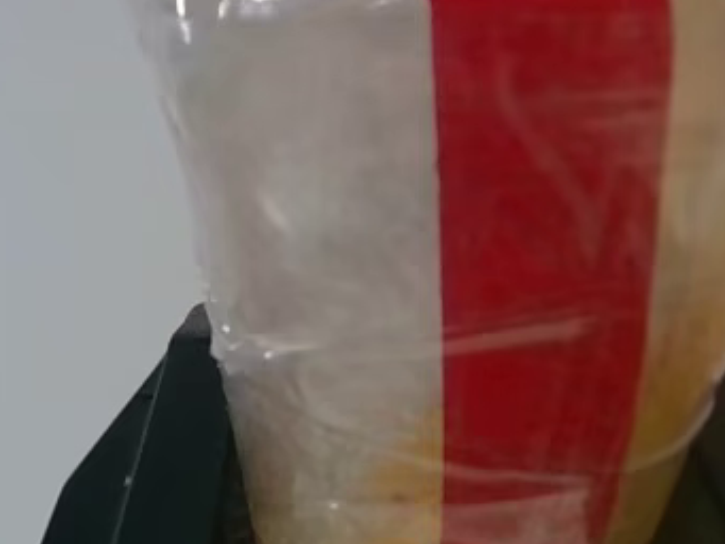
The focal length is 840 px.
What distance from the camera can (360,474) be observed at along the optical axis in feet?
0.211

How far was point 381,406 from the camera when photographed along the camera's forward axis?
0.063 m

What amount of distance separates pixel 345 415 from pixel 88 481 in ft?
0.067

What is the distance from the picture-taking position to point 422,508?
0.065 m

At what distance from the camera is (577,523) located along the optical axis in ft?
0.217

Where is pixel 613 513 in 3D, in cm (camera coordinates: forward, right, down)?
(6.7, 2.0, 1.9)

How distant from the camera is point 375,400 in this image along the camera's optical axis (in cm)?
6.3

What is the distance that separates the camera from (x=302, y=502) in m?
0.068

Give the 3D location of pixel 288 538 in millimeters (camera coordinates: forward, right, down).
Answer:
(70, -6, 22)

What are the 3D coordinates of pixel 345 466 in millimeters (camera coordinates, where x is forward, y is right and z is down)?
(65, -1, 15)

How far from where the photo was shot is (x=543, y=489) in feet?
0.211

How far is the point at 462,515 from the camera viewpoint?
0.212 feet

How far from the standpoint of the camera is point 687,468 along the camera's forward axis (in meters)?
0.065
